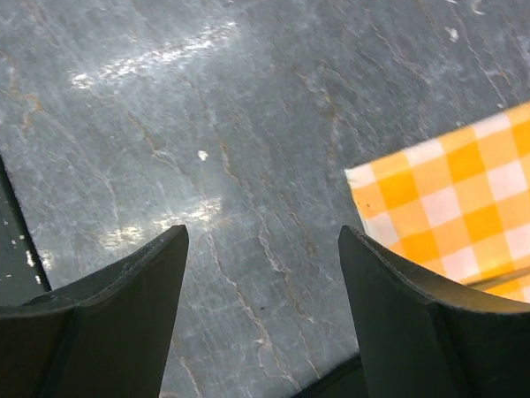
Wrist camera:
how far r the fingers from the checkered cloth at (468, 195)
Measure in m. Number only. 0.188
